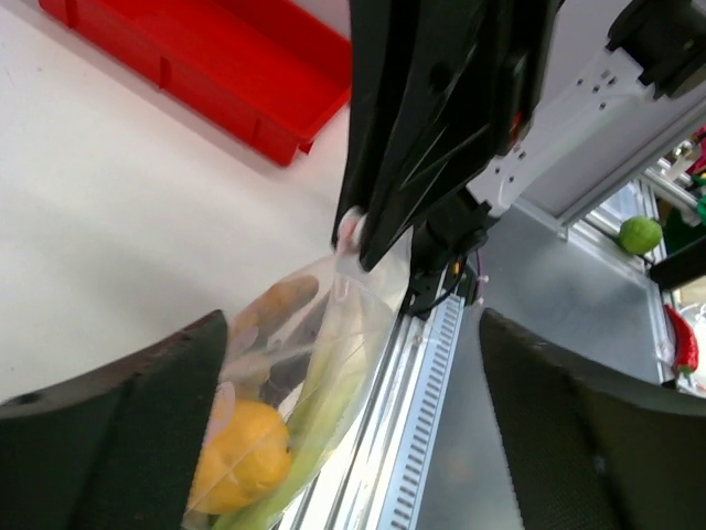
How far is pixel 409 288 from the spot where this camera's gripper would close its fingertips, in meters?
0.426

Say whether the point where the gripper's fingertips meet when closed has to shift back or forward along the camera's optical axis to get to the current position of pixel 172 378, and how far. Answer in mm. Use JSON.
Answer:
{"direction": "back", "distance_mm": 45}

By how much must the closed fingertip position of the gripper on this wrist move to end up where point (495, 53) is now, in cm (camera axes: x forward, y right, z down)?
(1.3, 5.5, -9.9)

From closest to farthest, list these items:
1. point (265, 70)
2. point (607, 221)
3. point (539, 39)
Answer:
point (539, 39)
point (265, 70)
point (607, 221)

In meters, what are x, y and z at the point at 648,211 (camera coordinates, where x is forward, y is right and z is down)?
(1.037, 0.707, -0.138)

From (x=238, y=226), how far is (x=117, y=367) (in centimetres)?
45.2

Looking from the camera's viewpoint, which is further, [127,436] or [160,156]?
[160,156]

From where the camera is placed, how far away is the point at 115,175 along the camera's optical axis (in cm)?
50.0

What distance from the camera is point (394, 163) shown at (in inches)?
6.70

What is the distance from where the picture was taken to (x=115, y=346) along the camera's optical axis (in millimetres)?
403

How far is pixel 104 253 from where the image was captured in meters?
0.445

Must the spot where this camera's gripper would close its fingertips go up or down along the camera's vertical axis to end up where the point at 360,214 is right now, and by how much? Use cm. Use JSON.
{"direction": "up", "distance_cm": 4.0}

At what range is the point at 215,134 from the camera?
599 mm

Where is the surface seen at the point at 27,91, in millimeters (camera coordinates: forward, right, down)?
(512, -396, -212)

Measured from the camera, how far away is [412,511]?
0.432 metres

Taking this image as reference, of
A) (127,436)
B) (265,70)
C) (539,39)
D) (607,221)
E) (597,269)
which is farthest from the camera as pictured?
(607,221)

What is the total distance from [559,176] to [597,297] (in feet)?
0.747

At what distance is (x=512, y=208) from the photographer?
80.0 centimetres

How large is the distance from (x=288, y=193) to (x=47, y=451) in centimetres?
54.8

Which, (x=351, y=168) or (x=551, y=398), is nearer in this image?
(x=551, y=398)

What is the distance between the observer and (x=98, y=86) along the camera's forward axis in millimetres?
561

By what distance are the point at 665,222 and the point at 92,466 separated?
1442 millimetres

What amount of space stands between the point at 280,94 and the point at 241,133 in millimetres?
145

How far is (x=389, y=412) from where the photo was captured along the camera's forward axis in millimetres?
480

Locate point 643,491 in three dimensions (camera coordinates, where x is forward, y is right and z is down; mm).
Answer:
(66, 44, 34)

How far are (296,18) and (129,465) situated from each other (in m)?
0.812
